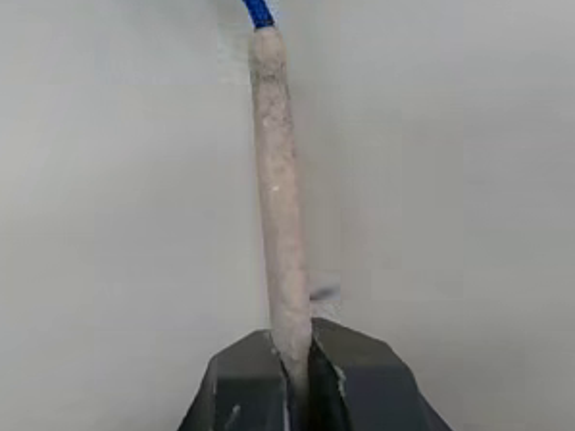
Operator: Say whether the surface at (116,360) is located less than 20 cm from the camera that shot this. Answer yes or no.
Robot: Yes.
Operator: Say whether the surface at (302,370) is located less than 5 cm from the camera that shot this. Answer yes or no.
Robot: No.
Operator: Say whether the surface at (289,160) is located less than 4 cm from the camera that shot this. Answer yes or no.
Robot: No.
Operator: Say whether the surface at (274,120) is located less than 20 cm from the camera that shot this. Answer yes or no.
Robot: Yes.
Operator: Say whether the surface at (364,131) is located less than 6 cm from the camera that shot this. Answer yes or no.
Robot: No.
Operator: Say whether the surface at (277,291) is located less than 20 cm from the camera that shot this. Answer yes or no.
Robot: Yes.
